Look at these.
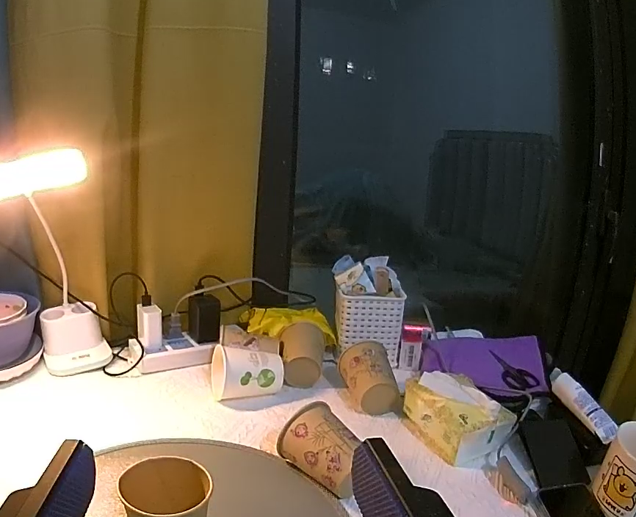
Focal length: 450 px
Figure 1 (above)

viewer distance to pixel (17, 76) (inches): 20.9
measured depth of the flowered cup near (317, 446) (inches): 15.7
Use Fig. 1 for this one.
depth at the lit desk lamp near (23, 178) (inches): 16.9
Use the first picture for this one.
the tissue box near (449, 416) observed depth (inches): 18.4
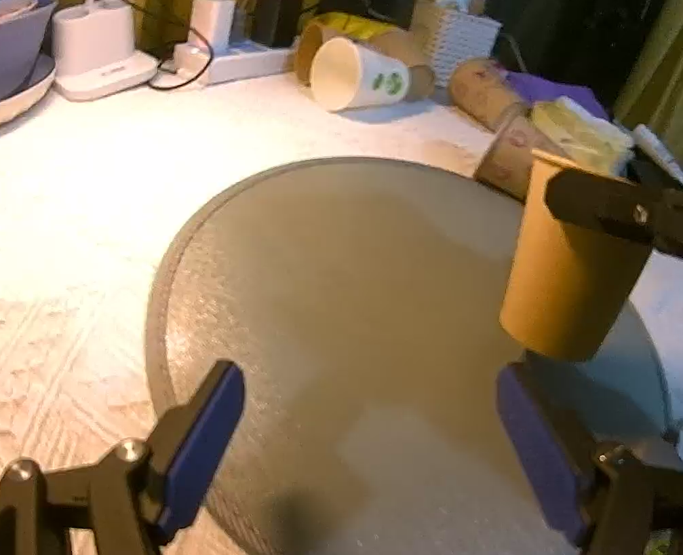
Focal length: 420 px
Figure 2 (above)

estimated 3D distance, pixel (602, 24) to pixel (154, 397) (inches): 50.8
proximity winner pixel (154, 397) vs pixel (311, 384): pixel (154, 397)
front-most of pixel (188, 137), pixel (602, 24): pixel (188, 137)
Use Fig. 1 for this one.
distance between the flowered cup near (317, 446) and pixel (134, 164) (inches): 18.5
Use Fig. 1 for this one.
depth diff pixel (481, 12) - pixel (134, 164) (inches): 14.9
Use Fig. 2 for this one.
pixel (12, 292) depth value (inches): 6.2
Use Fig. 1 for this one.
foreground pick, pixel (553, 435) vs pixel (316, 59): pixel (553, 435)
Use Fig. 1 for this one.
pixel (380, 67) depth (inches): 36.0
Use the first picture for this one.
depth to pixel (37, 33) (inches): 20.2
